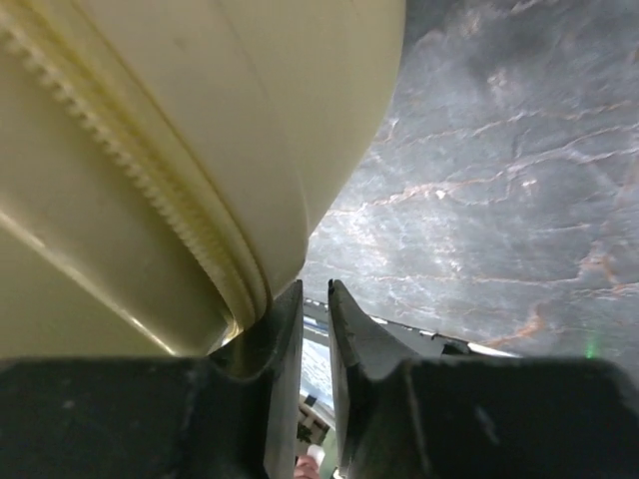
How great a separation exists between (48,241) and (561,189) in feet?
0.56

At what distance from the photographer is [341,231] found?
0.28 meters

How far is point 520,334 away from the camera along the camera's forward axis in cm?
25.2

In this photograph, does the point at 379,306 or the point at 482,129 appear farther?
the point at 379,306

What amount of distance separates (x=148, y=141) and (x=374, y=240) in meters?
0.21

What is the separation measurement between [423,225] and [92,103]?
7.40 inches

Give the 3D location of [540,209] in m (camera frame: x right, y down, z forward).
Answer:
(0.096, -0.014, 0.168)

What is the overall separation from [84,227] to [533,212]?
17.1 cm

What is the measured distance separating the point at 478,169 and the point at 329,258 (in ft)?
0.56

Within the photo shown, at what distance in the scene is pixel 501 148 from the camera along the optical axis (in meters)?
0.16

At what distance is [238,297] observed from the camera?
0.09m

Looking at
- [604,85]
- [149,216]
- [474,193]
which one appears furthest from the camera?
[474,193]

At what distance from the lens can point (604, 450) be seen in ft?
0.10

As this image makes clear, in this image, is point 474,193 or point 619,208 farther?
point 474,193

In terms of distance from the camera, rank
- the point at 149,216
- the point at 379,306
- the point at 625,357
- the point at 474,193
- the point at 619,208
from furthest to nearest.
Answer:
the point at 379,306 > the point at 625,357 > the point at 474,193 > the point at 619,208 > the point at 149,216

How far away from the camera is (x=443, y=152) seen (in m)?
0.17

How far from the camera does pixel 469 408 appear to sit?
1.23 inches

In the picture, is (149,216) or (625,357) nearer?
(149,216)

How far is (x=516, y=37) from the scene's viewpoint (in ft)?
0.40

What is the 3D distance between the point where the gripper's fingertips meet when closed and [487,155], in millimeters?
90

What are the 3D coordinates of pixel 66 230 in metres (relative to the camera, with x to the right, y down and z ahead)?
(-0.042, -0.002, 0.064)

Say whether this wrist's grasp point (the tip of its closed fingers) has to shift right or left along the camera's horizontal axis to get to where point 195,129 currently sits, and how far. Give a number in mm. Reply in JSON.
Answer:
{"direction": "left", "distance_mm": 20}

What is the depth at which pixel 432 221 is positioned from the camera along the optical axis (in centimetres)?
21.4

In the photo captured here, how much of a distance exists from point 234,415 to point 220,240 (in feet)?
0.14

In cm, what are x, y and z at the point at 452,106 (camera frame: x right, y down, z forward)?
(5.3, -5.3, 15.4)

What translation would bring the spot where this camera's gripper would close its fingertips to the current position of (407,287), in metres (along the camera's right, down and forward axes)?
(0.067, 0.018, 0.138)

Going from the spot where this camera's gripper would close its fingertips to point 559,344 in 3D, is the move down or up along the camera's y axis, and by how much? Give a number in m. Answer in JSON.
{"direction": "down", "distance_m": 0.047}
